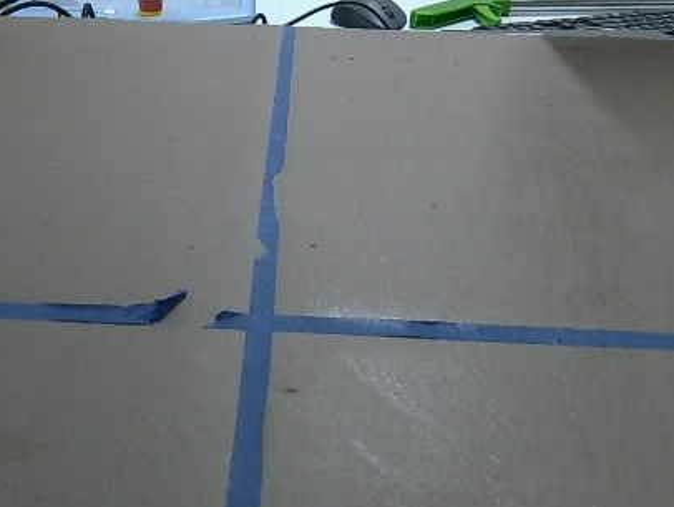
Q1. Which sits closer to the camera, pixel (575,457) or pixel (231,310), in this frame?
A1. pixel (575,457)

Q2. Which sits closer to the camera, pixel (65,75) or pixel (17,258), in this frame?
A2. pixel (17,258)

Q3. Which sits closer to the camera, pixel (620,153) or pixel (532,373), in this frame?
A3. pixel (532,373)

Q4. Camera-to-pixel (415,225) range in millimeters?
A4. approximately 371mm

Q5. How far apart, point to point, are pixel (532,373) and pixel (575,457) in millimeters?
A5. approximately 40mm

